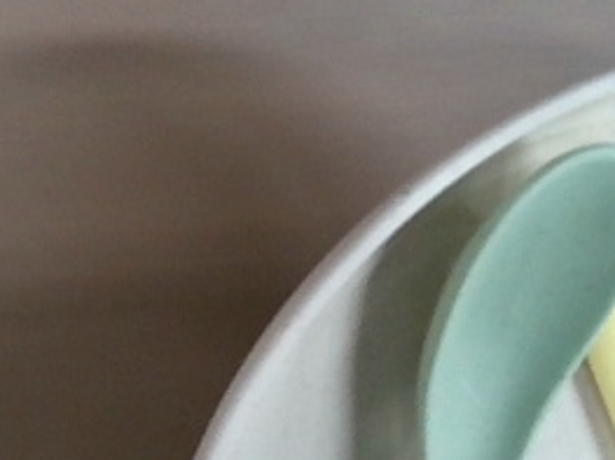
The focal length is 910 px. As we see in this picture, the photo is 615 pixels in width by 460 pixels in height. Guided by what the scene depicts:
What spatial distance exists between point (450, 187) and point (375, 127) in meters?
0.136

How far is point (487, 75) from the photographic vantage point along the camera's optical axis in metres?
0.293

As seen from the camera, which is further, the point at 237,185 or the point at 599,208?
the point at 237,185

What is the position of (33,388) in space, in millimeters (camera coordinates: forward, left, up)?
(261, 82, -47)

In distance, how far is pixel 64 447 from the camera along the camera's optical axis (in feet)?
0.882

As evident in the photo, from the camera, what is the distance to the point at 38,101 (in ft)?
0.800

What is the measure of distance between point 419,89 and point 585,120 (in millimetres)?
141

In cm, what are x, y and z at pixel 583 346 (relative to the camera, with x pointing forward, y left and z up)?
(15.4, -4.5, -2.0)

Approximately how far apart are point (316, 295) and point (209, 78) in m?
0.143

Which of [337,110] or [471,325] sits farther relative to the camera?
[337,110]

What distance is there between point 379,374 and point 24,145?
0.132 meters

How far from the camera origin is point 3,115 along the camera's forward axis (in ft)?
0.791

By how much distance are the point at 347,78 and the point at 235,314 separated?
0.078 m

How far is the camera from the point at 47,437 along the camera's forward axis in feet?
0.874

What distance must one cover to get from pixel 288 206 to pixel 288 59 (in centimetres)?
4.3

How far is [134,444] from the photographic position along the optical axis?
27.7 centimetres

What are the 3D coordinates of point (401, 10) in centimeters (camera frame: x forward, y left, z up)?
(27.7, -2.6, 6.3)

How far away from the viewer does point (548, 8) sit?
296 mm

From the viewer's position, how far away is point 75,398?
26.7cm

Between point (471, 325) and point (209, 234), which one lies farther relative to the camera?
point (209, 234)

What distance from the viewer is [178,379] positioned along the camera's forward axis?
0.911 ft
